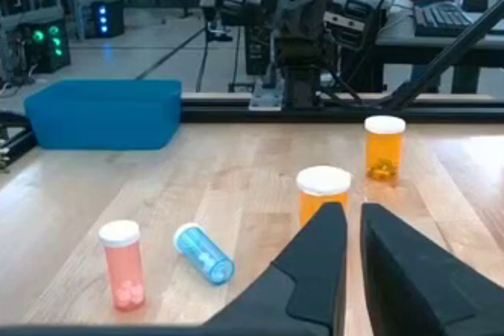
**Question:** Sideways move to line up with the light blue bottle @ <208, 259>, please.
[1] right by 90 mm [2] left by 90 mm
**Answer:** [2] left by 90 mm

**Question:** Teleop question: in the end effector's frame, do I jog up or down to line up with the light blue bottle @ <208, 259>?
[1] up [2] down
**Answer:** [2] down

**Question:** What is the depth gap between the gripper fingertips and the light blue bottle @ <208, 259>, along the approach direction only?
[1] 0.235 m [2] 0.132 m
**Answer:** [1] 0.235 m

